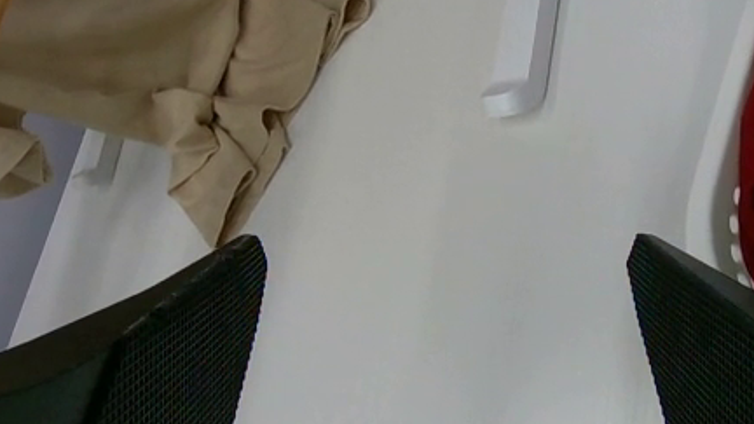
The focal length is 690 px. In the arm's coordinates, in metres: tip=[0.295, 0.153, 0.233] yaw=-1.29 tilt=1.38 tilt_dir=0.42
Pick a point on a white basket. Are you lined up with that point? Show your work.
White basket: at (714, 194)
Where the gripper would land if lowered straight down: (729, 381)
Offset right in the image ≈ 0.029 m, ignoring height (the point only appears left of the landing spot because of the viewpoint)
Offset up in the image ≈ 0.054 m
Image right, in the arm's axes = (cos(yaw), sin(yaw)) = (cos(-1.29), sin(-1.29)) = (0.277, -0.961)
Image up, in the arm's axes = (-sin(yaw), cos(yaw)) = (0.961, 0.277)
Move = offset right × image right + offset up × image up = 0.029 × (0.277, -0.961) + 0.054 × (0.961, 0.277) = (0.060, -0.013) m
Target = tip + move = (0.295, 0.153) + (0.060, -0.013) = (0.355, 0.140) m
Distance to move = √(0.060² + (-0.013)²) = 0.061 m
Lined up (within 0.02 m)? 0.061 ≥ 0.02, so no
